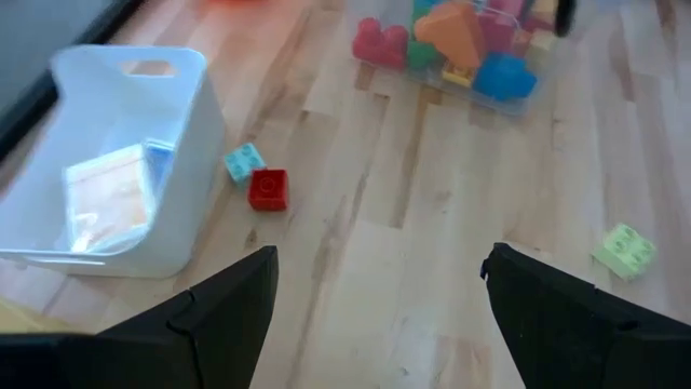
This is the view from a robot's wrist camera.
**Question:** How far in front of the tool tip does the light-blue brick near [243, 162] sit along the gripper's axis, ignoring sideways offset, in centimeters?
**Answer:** About 22.1 cm along the axis.

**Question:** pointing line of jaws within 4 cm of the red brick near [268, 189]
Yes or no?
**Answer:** No.

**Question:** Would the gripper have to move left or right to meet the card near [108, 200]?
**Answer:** I'd say left.

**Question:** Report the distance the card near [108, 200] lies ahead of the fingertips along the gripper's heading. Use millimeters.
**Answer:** Close to 168 mm.

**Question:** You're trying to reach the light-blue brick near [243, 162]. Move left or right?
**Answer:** left

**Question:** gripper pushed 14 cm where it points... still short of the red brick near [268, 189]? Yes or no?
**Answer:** Yes.

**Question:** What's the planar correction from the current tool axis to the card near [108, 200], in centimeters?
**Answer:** The in-plane displacement from the gripper axis to the card near [108, 200] amounts to 20.7 cm to the left and 4.3 cm down.

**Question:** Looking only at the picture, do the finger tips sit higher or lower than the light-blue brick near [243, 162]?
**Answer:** In the picture, the finger tips appear lower than the light-blue brick near [243, 162].

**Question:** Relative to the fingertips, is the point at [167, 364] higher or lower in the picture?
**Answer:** In the picture, the point at [167, 364] appears lower than the fingertips.

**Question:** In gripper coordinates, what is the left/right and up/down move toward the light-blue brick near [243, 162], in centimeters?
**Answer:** It's 10.9 cm to the left and 2.5 cm down in the gripper's frame.

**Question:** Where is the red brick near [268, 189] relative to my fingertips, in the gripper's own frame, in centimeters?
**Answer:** In the end effector's own frame, reaching the red brick near [268, 189] takes a move of 8.4 cm to the left, 4.6 cm down and 20.4 cm forward.

